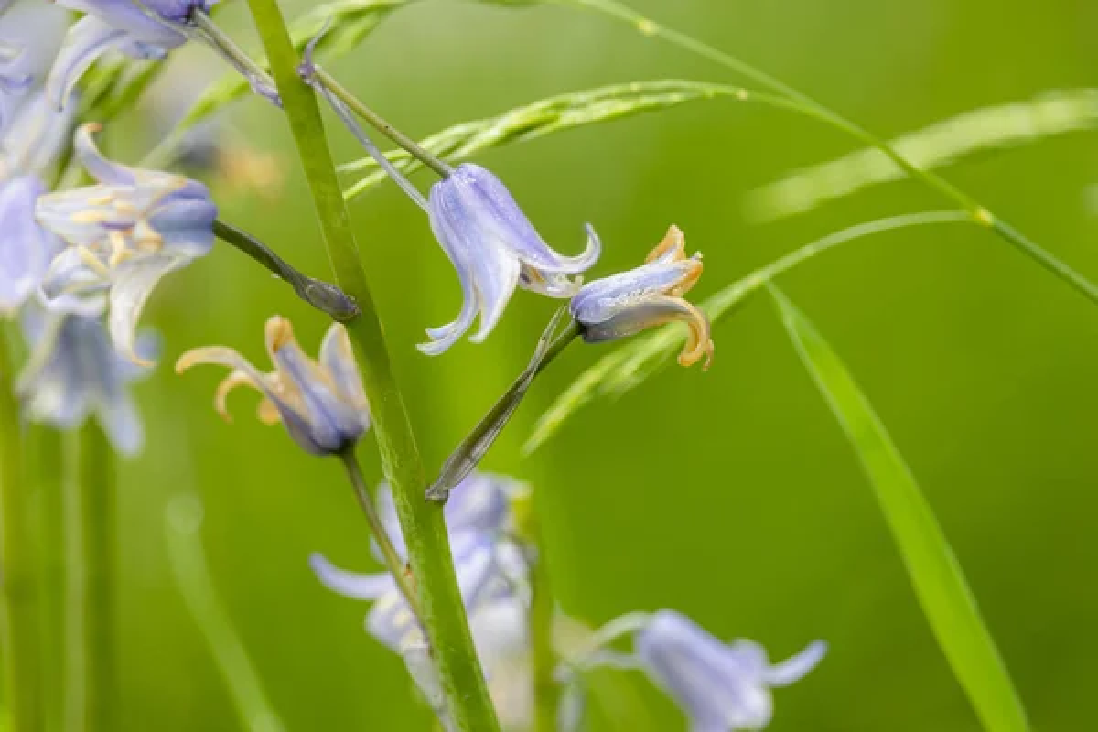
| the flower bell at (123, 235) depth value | 21 cm. |
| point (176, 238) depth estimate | 21 cm. |
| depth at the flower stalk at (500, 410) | 21 cm. |
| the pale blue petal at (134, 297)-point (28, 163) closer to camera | The pale blue petal at (134, 297). |
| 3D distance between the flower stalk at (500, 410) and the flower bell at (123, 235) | 4 cm. |
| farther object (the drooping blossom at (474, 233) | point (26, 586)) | Point (26, 586). |
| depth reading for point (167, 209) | 21 cm. |
